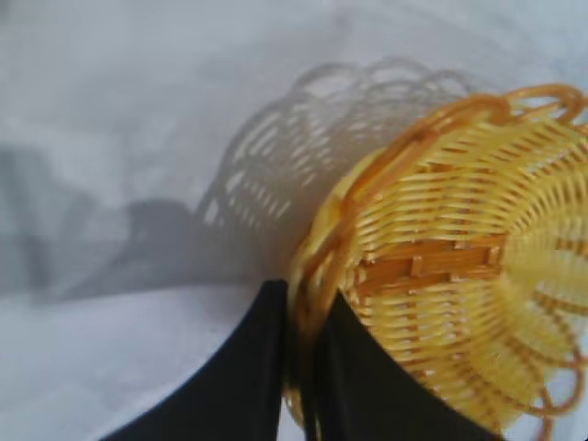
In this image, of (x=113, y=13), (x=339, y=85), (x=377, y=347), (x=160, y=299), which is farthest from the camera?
(x=339, y=85)

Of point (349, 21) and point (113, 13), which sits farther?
point (349, 21)

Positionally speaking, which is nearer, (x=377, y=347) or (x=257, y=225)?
(x=377, y=347)

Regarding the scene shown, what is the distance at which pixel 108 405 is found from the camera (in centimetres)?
13.4

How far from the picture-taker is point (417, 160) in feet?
0.492

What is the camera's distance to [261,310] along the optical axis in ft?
0.334

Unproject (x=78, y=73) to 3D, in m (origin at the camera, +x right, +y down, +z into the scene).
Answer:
(-0.050, -0.031, 0.109)

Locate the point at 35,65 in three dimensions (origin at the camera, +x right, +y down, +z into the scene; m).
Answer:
(-0.057, -0.031, 0.103)

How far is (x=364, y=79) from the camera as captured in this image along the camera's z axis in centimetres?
16.5

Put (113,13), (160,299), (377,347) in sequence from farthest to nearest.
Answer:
(160,299)
(113,13)
(377,347)

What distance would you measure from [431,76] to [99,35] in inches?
4.84

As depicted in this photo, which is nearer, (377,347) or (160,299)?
(377,347)

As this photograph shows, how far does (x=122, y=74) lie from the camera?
115mm

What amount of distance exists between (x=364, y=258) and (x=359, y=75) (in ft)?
0.207

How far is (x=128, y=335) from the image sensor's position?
0.133 meters

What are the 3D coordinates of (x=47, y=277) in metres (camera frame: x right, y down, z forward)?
(-0.061, 0.017, 0.115)

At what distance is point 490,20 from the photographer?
197mm

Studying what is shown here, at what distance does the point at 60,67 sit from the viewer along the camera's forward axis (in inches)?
4.18

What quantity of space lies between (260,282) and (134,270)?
4.5 cm

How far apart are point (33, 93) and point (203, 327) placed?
0.081 metres

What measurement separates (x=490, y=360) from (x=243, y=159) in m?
0.115

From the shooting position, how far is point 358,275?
0.147 metres

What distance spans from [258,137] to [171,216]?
0.035 meters
